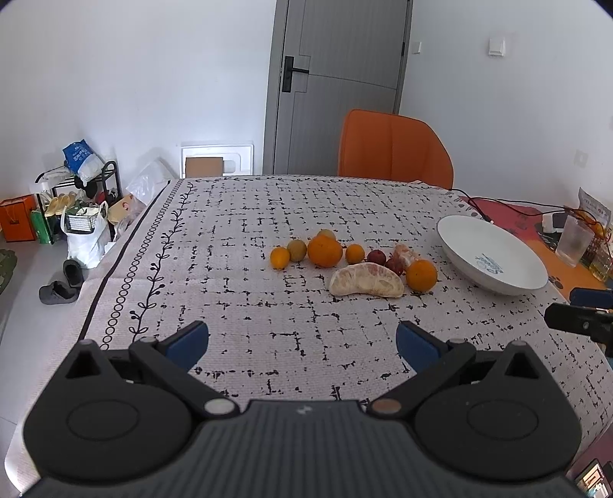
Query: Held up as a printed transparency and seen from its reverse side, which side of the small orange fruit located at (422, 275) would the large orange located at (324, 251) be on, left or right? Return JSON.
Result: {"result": "right"}
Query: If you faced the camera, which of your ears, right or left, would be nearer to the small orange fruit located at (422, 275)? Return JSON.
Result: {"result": "left"}
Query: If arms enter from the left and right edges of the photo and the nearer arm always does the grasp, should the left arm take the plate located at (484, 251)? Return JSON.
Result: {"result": "no"}
